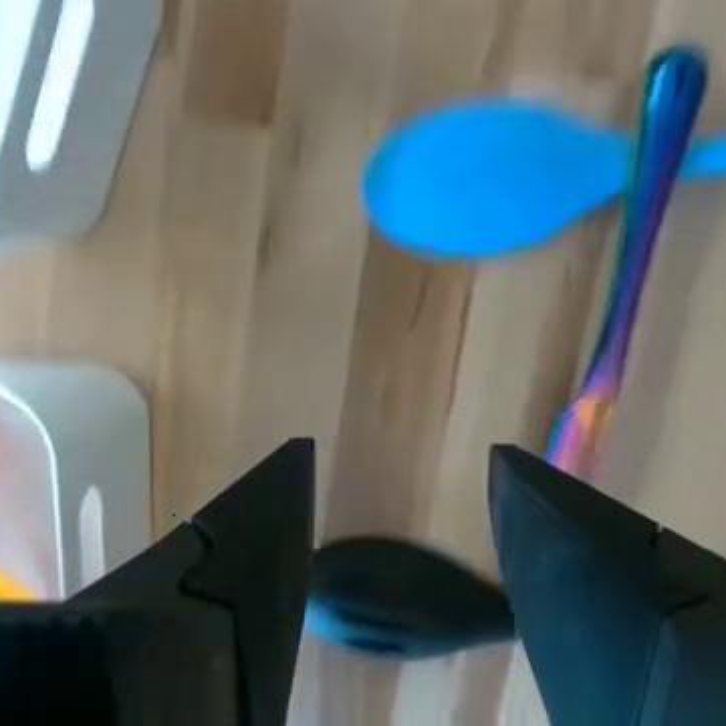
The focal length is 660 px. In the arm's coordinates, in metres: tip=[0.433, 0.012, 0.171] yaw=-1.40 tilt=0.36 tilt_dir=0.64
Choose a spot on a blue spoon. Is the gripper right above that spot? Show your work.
Blue spoon: pixel (499, 178)
Going straight down, the gripper lands at: (433, 406)
Error right in the picture ≈ 0.024 m
Error up in the picture ≈ 0.085 m
Picture right, in the arm's axes = (cos(yaw), sin(yaw)) = (cos(-1.40), sin(-1.40)) = (0.170, -0.985)
Picture up, in the arm's axes = (-sin(yaw), cos(yaw)) = (0.985, 0.170)
Move = error right * picture right + error up * picture up = 0.024 * (0.170, -0.985) + 0.085 * (0.985, 0.170) = (0.088, -0.009) m
Target = tip + move = (0.433, 0.012) + (0.088, -0.009) = (0.521, 0.003) m
Length of the move = sqrt(0.088^2 + (-0.009)^2) = 0.088 m
Lined up (within 0.02 m)? 0.088 >= 0.02, so no
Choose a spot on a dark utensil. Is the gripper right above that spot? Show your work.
Dark utensil: pixel (398, 597)
Going straight down, the gripper lands at: (433, 406)
Error right in the picture ≈ -0.013 m
Error up in the picture ≈ -0.078 m
Picture right, in the arm's axes = (cos(yaw), sin(yaw)) = (cos(-1.40), sin(-1.40)) = (0.170, -0.985)
Picture up, in the arm's axes = (-sin(yaw), cos(yaw)) = (0.985, 0.170)
Move = error right * picture right + error up * picture up = -0.013 * (0.170, -0.985) + (-0.078) * (0.985, 0.170) = (-0.079, 0.000) m
Target = tip + move = (0.433, 0.012) + (-0.079, 0.000) = (0.354, 0.012) m
Length of the move = sqrt((-0.079)^2 + 0.000^2) = 0.079 m
Lined up (within 0.02 m)? 0.079 >= 0.02, so no
